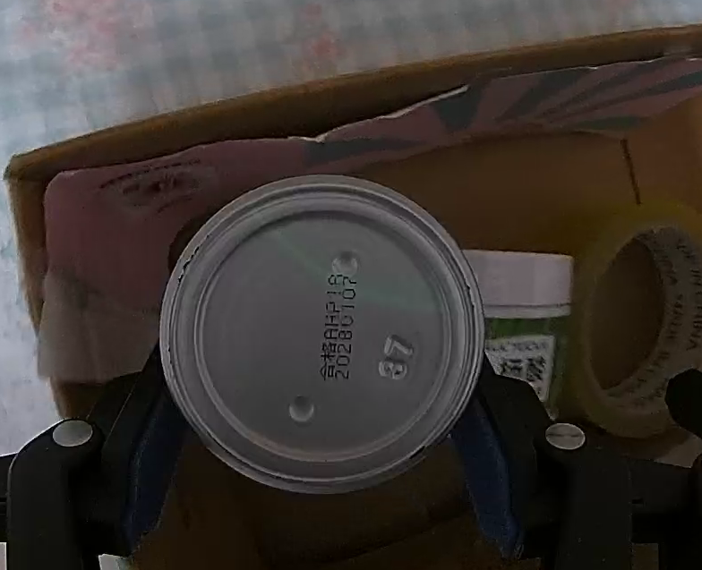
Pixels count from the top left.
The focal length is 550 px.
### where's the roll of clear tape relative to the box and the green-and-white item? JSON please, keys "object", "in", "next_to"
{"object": "roll of clear tape", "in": "cardboard box", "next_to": "green-and-white item"}

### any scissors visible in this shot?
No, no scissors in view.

### Is the cardboard box at column 34, row 216 less than 0.04m from the camera?
Nope

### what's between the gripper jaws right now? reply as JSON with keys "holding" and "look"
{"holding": "round metal can", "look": "grey circular end with black printed text"}

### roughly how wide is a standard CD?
A standard CD is about 12 cm across.

